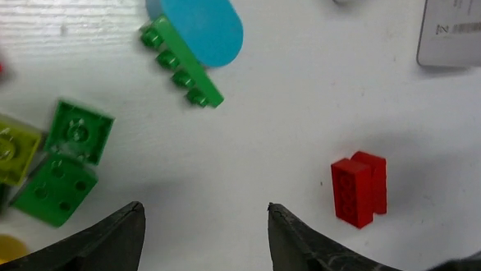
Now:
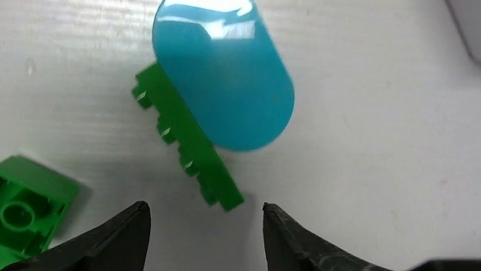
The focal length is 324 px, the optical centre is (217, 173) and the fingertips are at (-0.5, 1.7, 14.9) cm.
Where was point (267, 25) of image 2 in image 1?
out of view
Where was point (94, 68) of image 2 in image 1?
[108, 28]
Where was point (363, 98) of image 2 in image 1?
[277, 31]
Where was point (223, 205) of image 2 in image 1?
[213, 104]
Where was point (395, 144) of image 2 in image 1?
[301, 61]
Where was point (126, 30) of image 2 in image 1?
out of view
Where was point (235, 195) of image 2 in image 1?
[218, 96]
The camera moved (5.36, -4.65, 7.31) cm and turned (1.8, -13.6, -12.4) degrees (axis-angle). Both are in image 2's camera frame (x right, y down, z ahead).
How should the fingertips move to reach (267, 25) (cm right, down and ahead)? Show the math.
Same point in image 1: out of view, so can't triangulate
Depth ≈ 14.1 cm
Right of the camera = (x - centre x) × depth / focal length = (267 - 217) × 14.1 / 324 = 2.2 cm
Down from the camera = (y - centre y) × depth / focal length = (25 - 173) × 14.1 / 324 = -6.4 cm
Offset = (right, down, depth) - fingertips = (2.2, -6.4, 14.1) - (-0.5, 1.7, 14.9) = (2.7, -8.1, -0.8) cm
Is that point where the fingertips would close? no
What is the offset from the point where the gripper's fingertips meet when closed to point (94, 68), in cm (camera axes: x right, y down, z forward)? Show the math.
Same point in image 1: (108, 28)
Lens distortion: small
Corrected for the turn = (108, 28) rotated by (-1.8, 13.6, 12.4) degrees = (219, 34)
Shift in x = 219 - 94 = 125 px
Pixels from centre = 219 - 217 = 2 px
Depth = (focal length × move right - pixels from centre × move ahead) / shift = (324 × 5.36 - 2 × 7.31) / 125 = (1736.64 - 14.62) / 125 = 1722.02 / 125 = 13.8 cm
Right of the camera = (x - centre x) × depth / focal length = (94 - 217) × 13.8 / 324 = -5.2 cm
Down from the camera = (y - centre y) × depth / focal length = (68 - 173) × 13.8 / 324 = -4.5 cm
Offset = (right, down, depth) - fingertips = (-5.2, -4.5, 13.8) - (-0.5, 1.7, 14.9) = (-4.7, -6.2, -1.1) cm
Is that point where the fingertips would close? no
